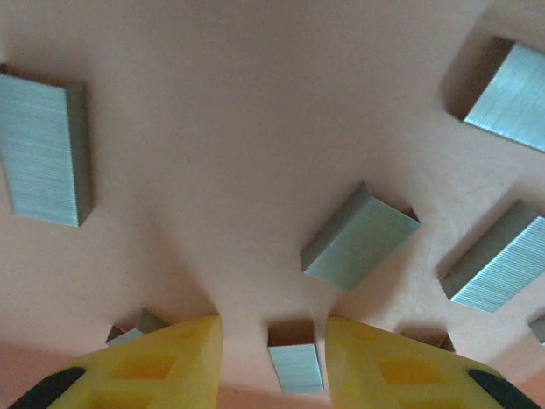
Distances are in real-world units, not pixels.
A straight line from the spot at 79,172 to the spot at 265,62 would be 0.04 m long.
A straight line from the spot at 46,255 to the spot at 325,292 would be 0.06 m long.
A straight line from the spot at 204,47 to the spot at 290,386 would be 0.09 m long.
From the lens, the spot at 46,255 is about 0.08 m away.
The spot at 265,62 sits 0.05 m from the camera.
